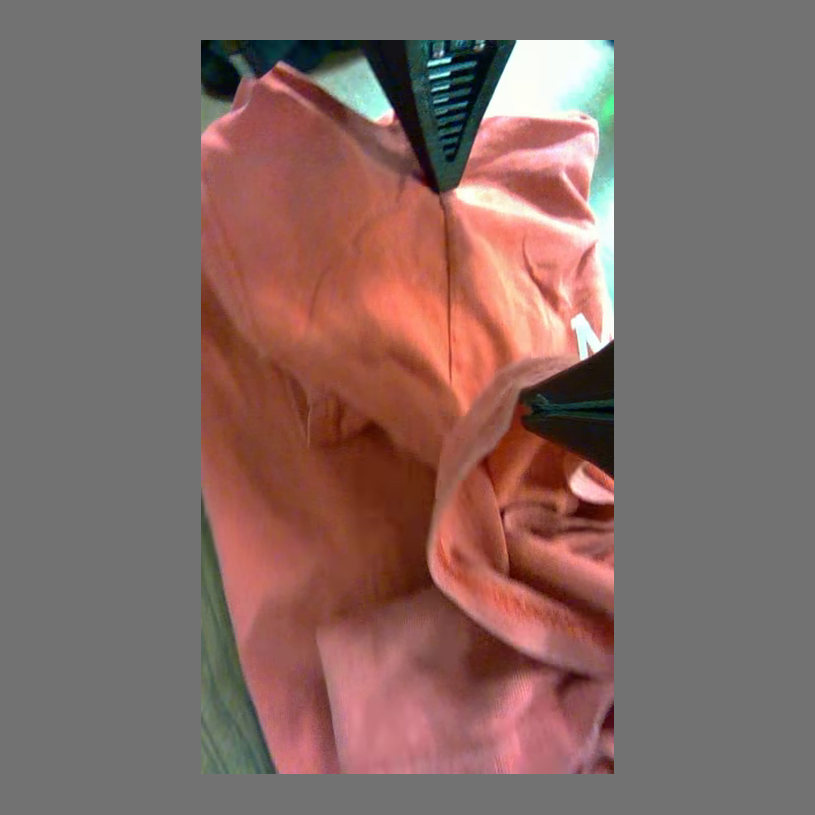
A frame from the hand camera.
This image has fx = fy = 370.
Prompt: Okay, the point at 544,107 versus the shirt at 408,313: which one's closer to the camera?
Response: The shirt at 408,313.

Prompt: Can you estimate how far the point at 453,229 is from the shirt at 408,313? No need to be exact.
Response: 6 cm.

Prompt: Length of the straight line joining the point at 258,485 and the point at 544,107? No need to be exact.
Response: 34 cm.

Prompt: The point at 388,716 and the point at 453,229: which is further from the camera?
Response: The point at 453,229.

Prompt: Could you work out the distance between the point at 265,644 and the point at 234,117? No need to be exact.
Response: 25 cm.

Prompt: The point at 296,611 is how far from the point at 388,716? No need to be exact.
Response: 5 cm.

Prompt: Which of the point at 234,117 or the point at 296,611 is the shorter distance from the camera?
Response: The point at 296,611.

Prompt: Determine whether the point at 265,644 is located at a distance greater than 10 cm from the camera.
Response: Yes.

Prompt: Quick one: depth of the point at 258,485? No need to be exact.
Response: 17 cm.

